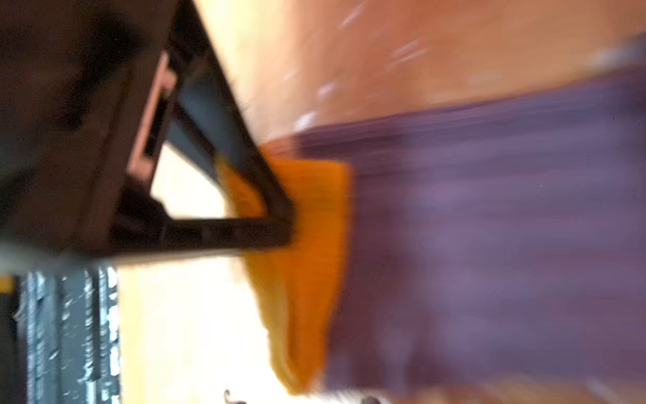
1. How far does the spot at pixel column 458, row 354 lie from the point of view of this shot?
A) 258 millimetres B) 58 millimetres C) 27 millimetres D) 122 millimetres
D
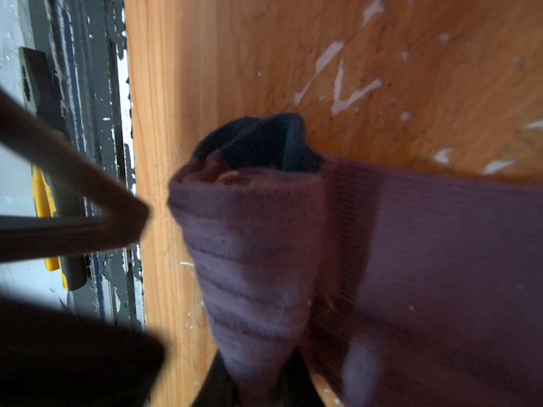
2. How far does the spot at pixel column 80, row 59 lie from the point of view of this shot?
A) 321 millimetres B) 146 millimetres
B
